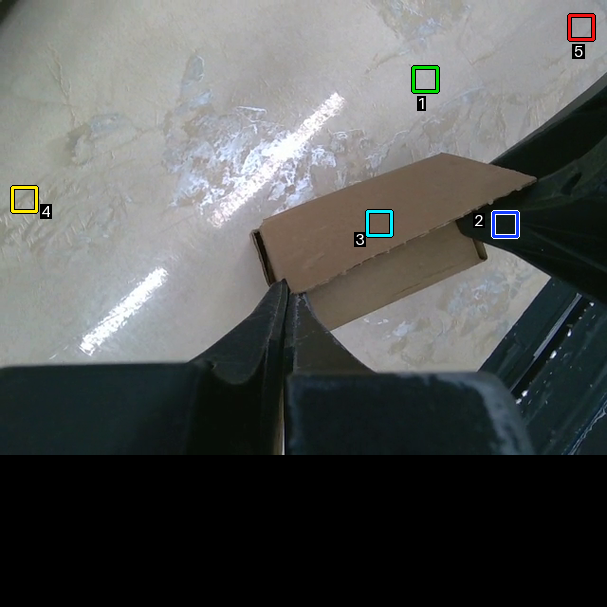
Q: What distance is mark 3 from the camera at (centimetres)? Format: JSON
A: {"estimate_cm": 15.4}
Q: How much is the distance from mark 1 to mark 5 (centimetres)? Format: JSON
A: {"estimate_cm": 16.6}
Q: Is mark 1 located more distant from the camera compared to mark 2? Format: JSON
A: {"estimate": true}
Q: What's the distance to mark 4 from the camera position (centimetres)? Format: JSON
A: {"estimate_cm": 25.4}
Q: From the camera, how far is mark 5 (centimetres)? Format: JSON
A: {"estimate_cm": 33.5}
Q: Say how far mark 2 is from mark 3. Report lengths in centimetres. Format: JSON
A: {"estimate_cm": 5.9}
